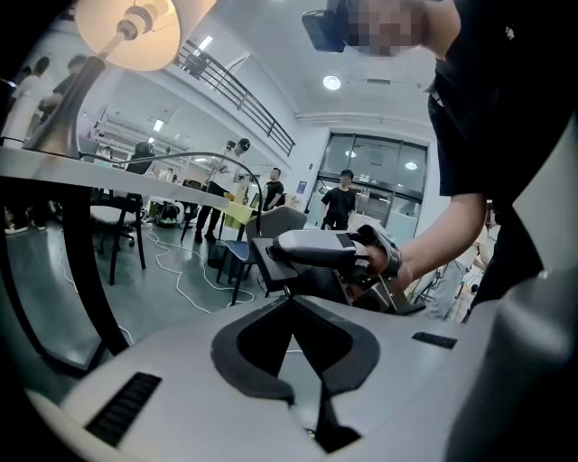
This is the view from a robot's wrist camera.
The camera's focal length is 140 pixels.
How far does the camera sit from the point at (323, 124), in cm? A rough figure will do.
422 cm
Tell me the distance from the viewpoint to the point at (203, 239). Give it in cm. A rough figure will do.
200 cm
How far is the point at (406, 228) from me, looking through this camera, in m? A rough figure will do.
3.21 m
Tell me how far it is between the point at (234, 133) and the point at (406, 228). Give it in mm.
5272 mm
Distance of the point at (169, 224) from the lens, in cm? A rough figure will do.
185 cm
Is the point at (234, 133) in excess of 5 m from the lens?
no
